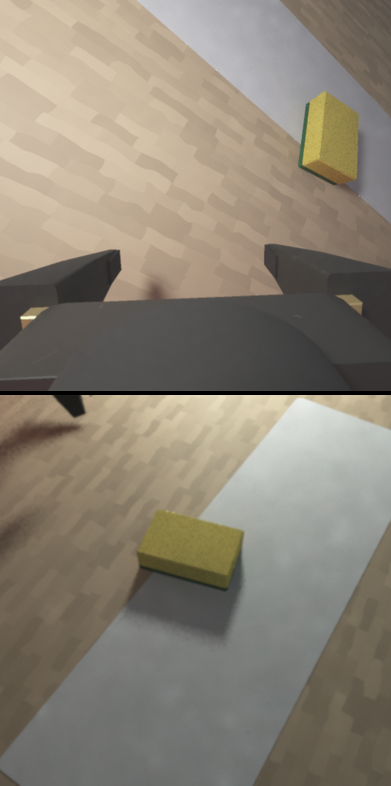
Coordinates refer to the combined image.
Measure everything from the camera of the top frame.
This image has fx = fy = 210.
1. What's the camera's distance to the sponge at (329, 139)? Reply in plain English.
26.8 cm or so.
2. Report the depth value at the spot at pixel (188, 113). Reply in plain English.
The spot at pixel (188, 113) sits about 23.4 cm away.
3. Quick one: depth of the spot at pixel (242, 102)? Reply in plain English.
Approximately 26.8 cm.
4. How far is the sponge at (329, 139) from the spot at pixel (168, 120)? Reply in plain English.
About 20.9 cm, straight-line.
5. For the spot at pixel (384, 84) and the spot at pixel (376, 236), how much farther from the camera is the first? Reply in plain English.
Just about 10.7 cm.
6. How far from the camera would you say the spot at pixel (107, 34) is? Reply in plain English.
21.6 cm.
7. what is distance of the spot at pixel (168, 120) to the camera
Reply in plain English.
The camera is 22.3 cm from the spot at pixel (168, 120).
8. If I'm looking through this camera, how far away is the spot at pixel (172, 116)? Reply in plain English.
Its depth is about 22.6 cm.
